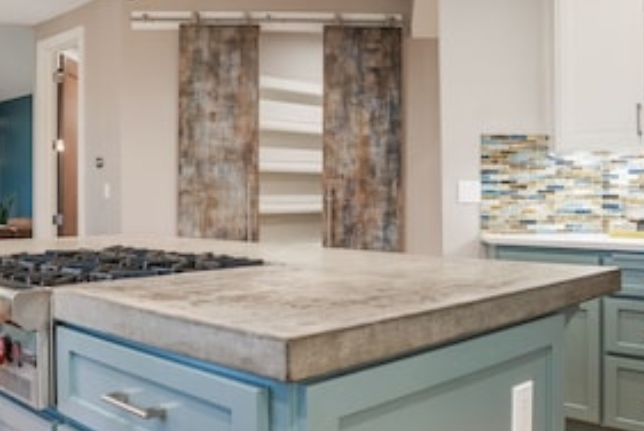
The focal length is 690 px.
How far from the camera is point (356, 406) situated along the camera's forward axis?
1.03 meters

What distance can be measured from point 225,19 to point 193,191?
49.0 inches

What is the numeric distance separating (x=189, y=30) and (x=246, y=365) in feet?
14.7

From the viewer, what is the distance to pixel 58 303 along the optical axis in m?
1.43

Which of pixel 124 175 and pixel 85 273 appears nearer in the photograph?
pixel 85 273

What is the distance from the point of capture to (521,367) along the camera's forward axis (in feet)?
4.45

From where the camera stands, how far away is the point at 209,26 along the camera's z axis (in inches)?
200

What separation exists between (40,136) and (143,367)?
223 inches

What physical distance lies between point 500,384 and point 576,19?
92.4 inches

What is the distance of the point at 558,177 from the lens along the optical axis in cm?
343

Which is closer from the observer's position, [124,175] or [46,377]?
[46,377]

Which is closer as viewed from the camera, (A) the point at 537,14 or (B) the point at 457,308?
(B) the point at 457,308

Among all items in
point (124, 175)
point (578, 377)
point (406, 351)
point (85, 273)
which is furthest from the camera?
point (124, 175)

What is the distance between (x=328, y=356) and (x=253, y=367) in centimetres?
10

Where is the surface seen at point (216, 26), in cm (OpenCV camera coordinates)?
(-72, -136, 507)

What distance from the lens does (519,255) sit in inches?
122

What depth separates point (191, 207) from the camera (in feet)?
16.7

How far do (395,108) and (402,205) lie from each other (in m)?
0.70

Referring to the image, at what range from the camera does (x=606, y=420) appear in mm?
2852

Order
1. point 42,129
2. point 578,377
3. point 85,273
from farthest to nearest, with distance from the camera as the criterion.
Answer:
point 42,129
point 578,377
point 85,273

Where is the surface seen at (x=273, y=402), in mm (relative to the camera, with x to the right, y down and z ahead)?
(-60, 256, 989)

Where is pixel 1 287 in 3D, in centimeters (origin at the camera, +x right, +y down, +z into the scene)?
(-66, 15, 158)

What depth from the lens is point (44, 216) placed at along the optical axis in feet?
21.8
